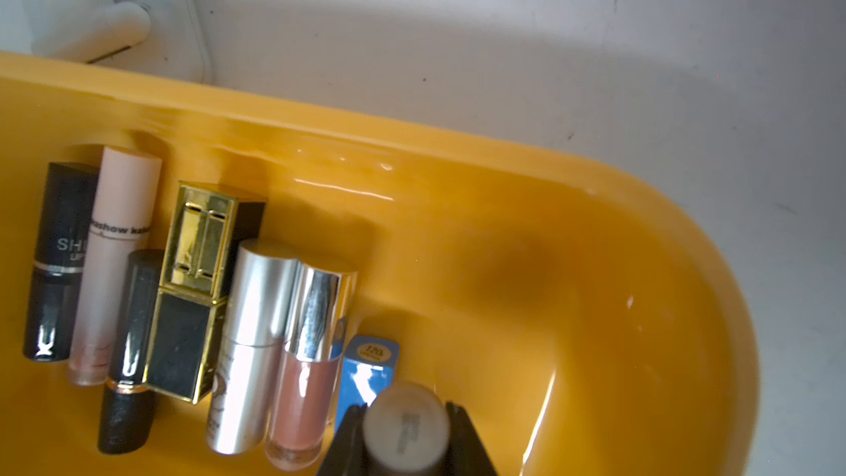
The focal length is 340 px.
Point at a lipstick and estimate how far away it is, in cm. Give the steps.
Location: (72, 179)
Endpoints: (43, 361), (74, 162)
Size in pixels = √((74 − 43)² + (361 − 162)²) = 201 px
Real size ≈ 7.6 cm
Depth = focal length × real size / size in pixels = 340 × 7.6 / 201 = 12.9 cm
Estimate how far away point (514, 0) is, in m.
0.13
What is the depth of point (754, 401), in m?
0.07
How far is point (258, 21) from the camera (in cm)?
13.4
